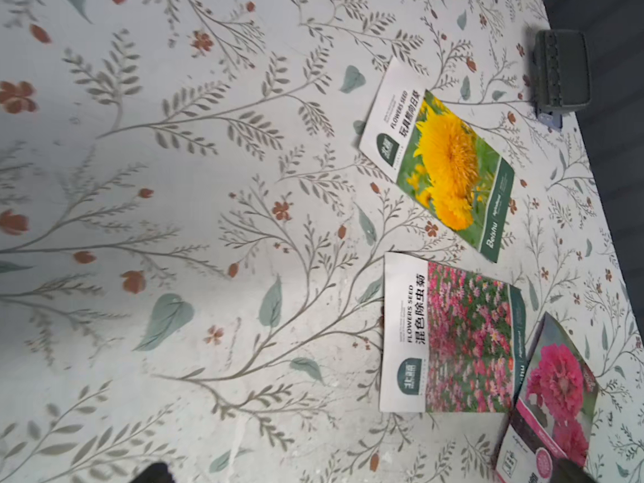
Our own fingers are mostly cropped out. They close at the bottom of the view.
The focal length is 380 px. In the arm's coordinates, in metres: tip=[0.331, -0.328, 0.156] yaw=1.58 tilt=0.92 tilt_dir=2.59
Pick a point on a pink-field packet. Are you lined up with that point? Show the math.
Pink-field packet: pixel (452, 367)
Going straight down, the gripper lands at: (210, 427)
Error right in the picture ≈ 0.186 m
Error up in the picture ≈ 0.030 m
Picture right, in the arm's axes = (cos(yaw), sin(yaw)) = (cos(1.58), sin(1.58)) = (-0.009, 1.000)
Picture up, in the arm's axes = (-sin(yaw), cos(yaw)) = (-1.000, -0.009)
Move = error right × picture right + error up × picture up = 0.186 × (-0.009, 1.000) + 0.030 × (-1.000, -0.009) = (-0.032, 0.186) m
Target = tip + move = (0.331, -0.328) + (-0.032, 0.186) = (0.299, -0.142) m
Length of the move = √((-0.032)² + 0.186²) = 0.189 m
Lined up (within 0.02 m)? 0.189 ≥ 0.02, so no
